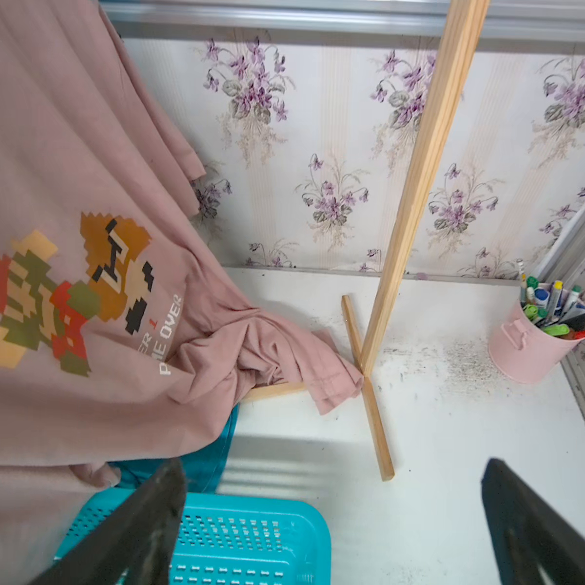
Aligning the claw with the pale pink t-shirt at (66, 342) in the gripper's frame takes 21.0 centimetres left and 6.1 centimetres down.
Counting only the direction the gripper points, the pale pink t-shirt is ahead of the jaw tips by 14.9 centimetres.
